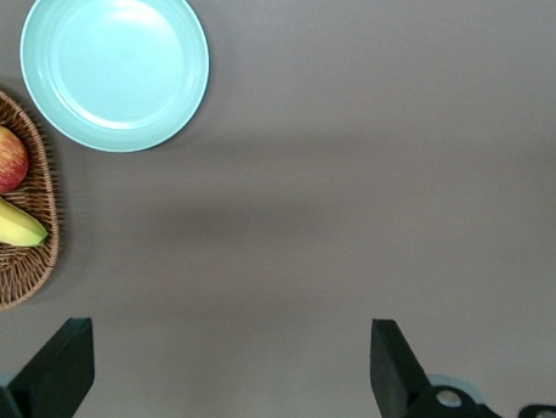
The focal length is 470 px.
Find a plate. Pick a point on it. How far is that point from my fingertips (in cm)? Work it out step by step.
Where the fingertips would meet: pixel (234, 329), depth ≈ 16.4 cm
Plate: pixel (115, 49), depth ≈ 51.7 cm
Forward = object depth − fingertip depth = 51.7 − 16.4 = 35.3 cm
Right of the fingertips ≈ -15.2 cm
Down from the fingertips ≈ -17.4 cm
Straight-line distance = √(forward² + right² + down²) = √(35.3² + (-15.2)² + (-17.4)²) = 42.2 cm
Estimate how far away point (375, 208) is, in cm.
58.1
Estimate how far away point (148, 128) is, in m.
0.53
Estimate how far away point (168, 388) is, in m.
0.62
